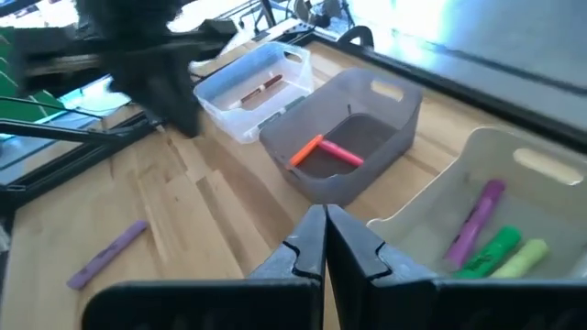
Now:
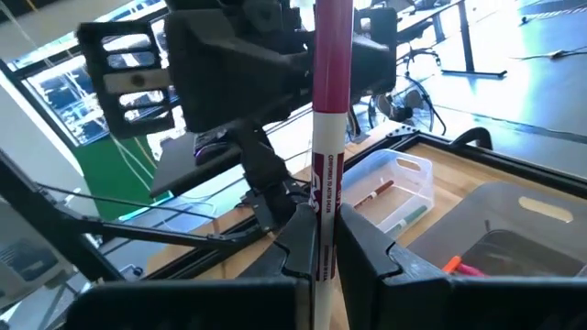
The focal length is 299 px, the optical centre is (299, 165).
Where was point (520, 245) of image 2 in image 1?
[370, 124]
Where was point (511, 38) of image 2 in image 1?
out of view
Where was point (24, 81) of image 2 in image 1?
out of view
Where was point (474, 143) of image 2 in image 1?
[358, 41]
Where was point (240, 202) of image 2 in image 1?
[131, 100]
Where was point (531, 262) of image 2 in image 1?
[374, 136]
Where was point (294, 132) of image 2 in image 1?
hidden
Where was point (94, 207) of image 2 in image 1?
out of view
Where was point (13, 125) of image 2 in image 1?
out of view
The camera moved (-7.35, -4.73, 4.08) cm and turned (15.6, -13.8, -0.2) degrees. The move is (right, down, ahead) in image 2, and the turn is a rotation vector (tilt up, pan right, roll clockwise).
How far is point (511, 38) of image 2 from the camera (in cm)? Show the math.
Same point in image 1: out of view, so can't triangulate
Depth by eye ≈ 328.0 cm
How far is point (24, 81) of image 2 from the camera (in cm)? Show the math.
Same point in image 1: out of view, so can't triangulate
Depth by eye ≈ 277.9 cm
